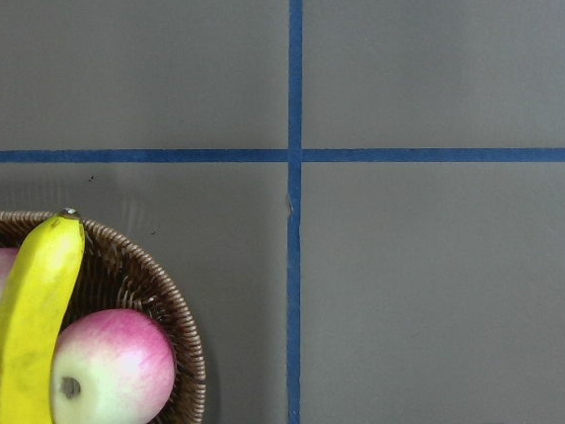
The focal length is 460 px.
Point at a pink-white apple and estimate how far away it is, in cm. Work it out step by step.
Location: (117, 365)
Edge pixels: (52, 366), (175, 366)
Size in the image = 175 - 52 = 123 px
True size ~ 7.3 cm
Depth = focal length * true size / size in the image = 460 * 7.3 / 123 = 27.3 cm
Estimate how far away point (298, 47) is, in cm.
34.4
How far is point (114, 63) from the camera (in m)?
0.355
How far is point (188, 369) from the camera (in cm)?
31.4
